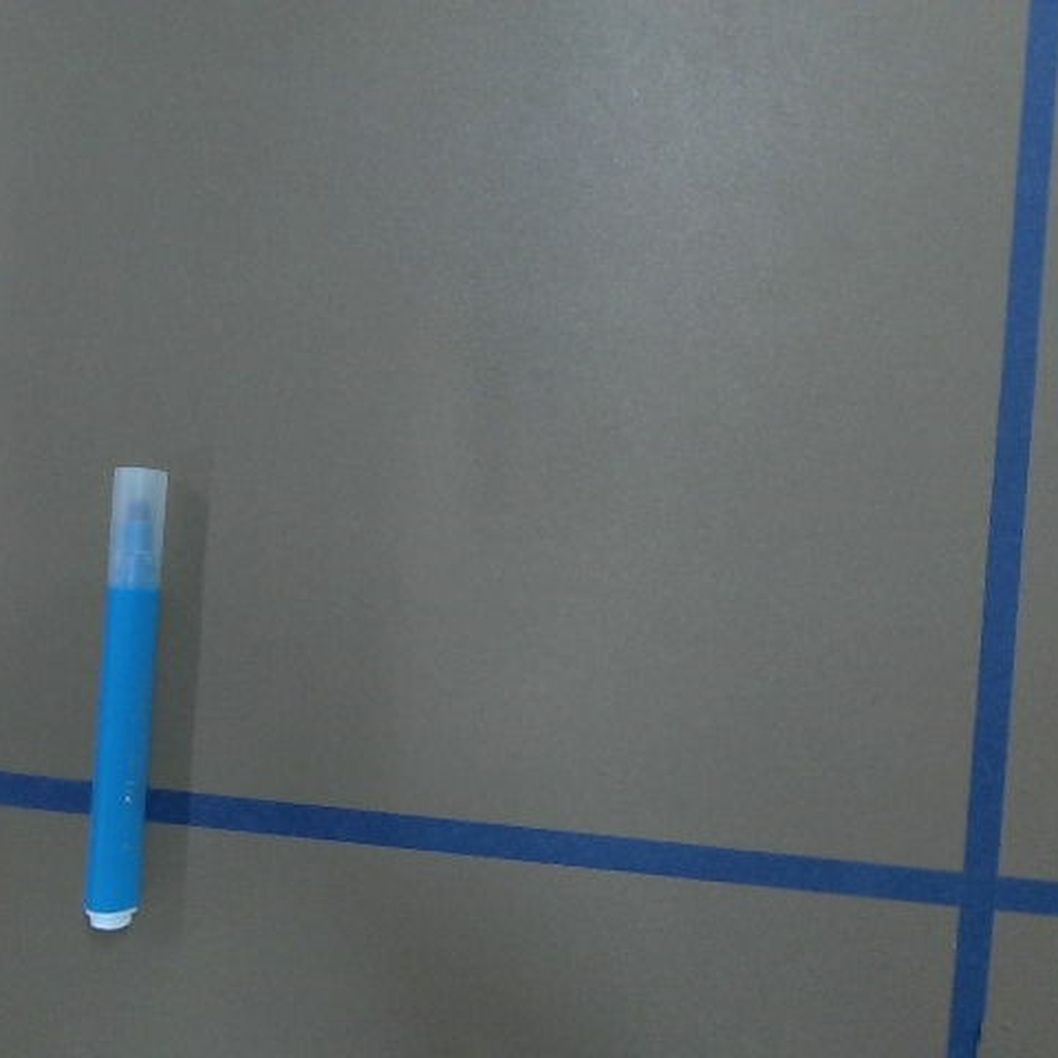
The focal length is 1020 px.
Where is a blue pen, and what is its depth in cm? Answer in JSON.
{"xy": [137, 508], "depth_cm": 30.0}
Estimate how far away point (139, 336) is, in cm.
31.2
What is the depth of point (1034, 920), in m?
0.295
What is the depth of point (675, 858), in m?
0.299
